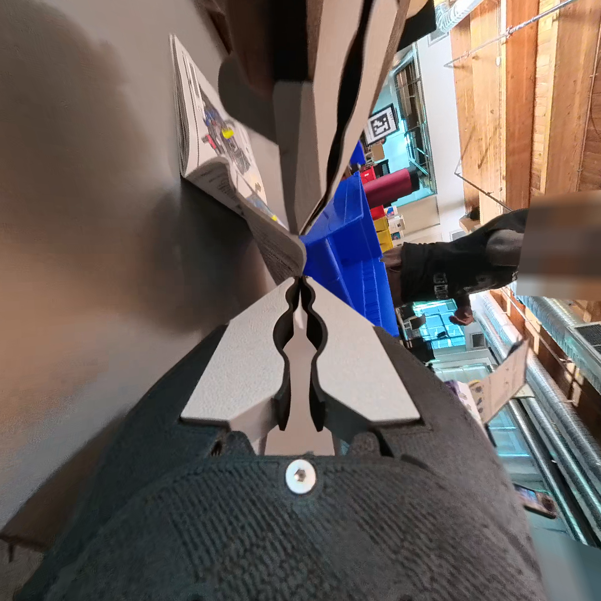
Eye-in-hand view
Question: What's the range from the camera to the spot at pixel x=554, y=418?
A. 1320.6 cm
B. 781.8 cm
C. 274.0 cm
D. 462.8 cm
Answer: D. 462.8 cm

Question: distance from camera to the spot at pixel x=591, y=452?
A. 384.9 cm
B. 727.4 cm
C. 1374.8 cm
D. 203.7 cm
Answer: A. 384.9 cm

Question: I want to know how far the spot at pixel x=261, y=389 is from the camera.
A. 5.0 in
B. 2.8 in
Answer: B. 2.8 in

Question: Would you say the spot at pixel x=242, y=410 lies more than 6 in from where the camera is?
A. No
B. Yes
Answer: A. No

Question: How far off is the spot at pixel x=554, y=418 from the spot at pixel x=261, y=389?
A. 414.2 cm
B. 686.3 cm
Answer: B. 686.3 cm

